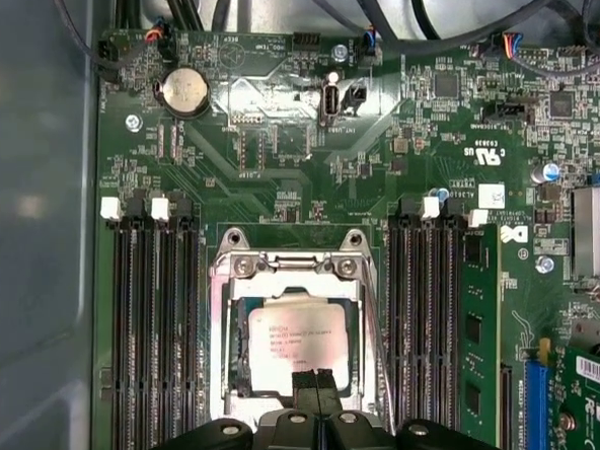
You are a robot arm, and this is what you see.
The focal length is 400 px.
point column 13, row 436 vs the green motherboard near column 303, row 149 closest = Point column 13, row 436
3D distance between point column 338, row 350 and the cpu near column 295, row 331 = 0.02 m
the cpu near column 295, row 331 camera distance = 0.18 m
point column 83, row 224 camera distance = 0.17 m
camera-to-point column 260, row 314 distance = 0.18 m
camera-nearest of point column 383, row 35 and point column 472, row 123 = Point column 383, row 35
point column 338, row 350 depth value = 0.18 m
